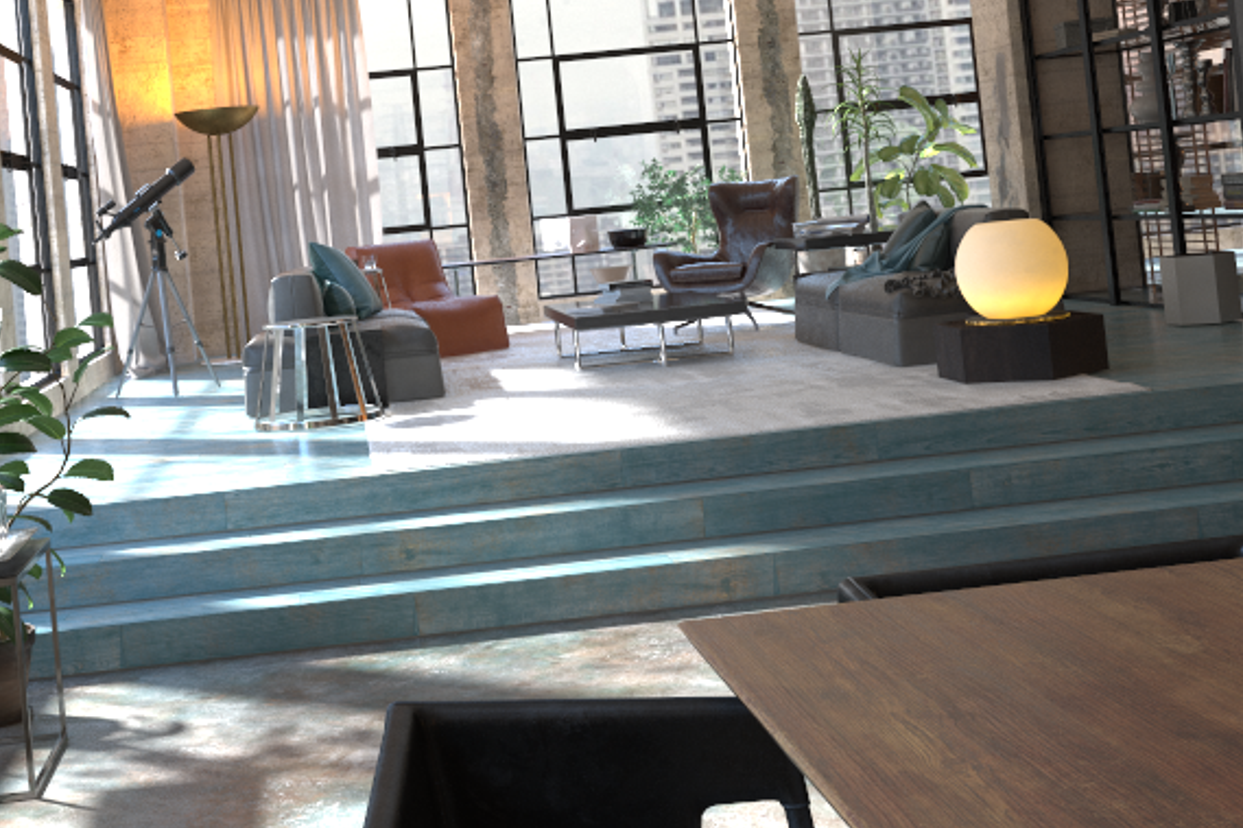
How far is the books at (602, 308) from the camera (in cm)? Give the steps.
Opposite edges: (567, 310), (640, 307)
Physical size ≈ 39.2 cm
Size in pixels = √((640 − 567)² + (310 − 307)²) = 73 px
Focal length ≈ 1940 px
Depth = focal length × physical size ÷ size in pixels = 1940 × 39.2 ÷ 73 = 1041.8 cm
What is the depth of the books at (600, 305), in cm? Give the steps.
Opposite edges: (569, 304), (641, 307)
Physical size ≈ 39.1 cm
Size in pixels = √((641 − 569)² + (307 − 304)²) = 72 px
Depth = focal length × physical size ÷ size in pixels = 1940 × 39.1 ÷ 72 = 1053.5 cm
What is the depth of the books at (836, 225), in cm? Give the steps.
Opposite edges: (797, 228), (868, 223)
Physical size ≈ 41.3 cm
Size in pixels = √((868 − 797)² + (228 − 223)²) = 71 px
Depth = focal length × physical size ÷ size in pixels = 1940 × 41.3 ÷ 71 = 1128.5 cm
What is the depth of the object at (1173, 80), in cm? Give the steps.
Opposite edges: (1170, 50), (1175, 120)
Physical size ≈ 40.9 cm
Size in pixels = √((1175 − 1170)² + (120 − 50)²) = 70 px
Depth = focal length × physical size ÷ size in pixels = 1940 × 40.9 ÷ 70 = 1133.5 cm
